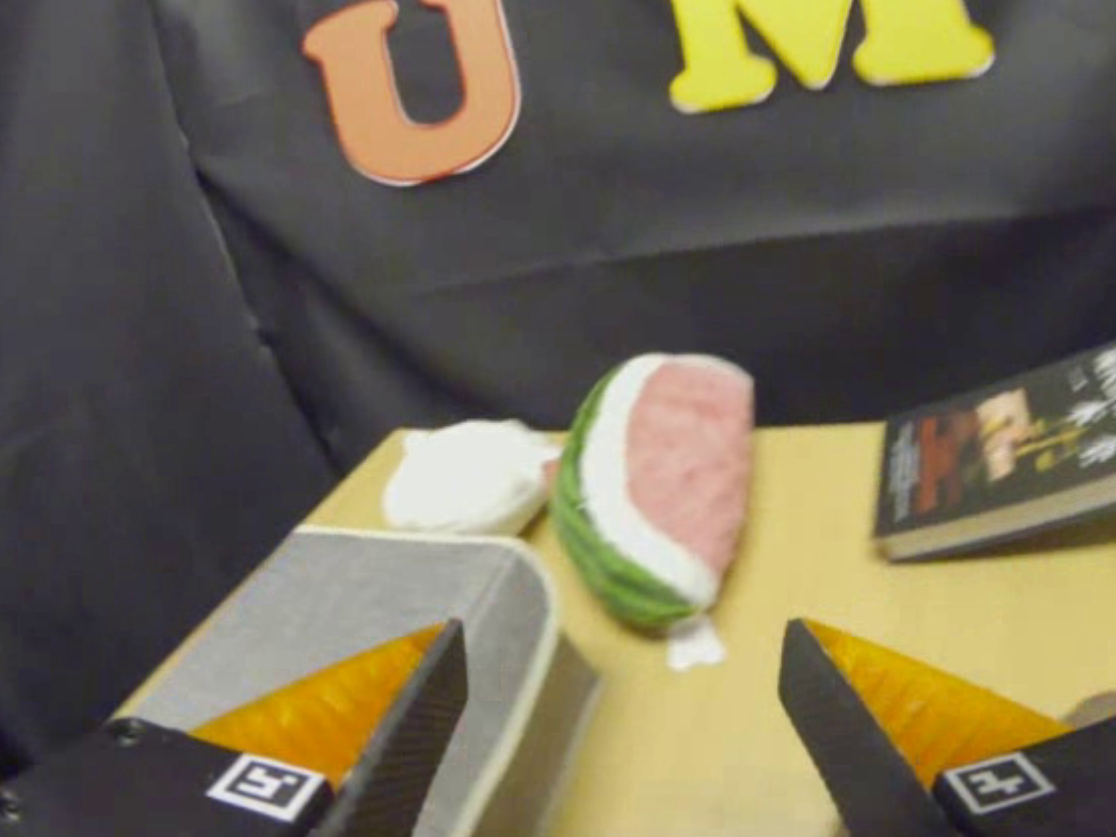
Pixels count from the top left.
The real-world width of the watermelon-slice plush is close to 14.0 centimetres.
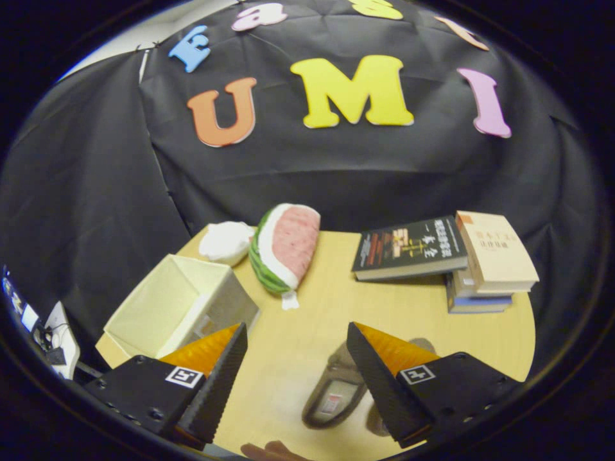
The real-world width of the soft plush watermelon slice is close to 14.5 centimetres.
